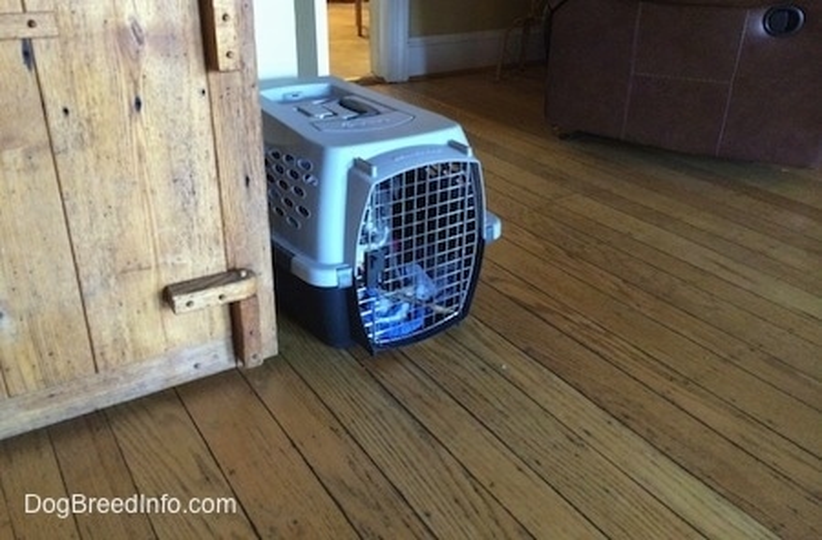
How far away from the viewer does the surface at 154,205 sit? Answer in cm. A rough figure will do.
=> 194 centimeters
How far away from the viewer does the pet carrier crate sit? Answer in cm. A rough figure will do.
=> 208 centimeters
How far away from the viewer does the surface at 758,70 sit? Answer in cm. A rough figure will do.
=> 296 centimeters
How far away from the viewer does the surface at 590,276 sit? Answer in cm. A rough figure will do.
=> 253 centimeters
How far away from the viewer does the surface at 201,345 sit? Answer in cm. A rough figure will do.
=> 209 centimeters
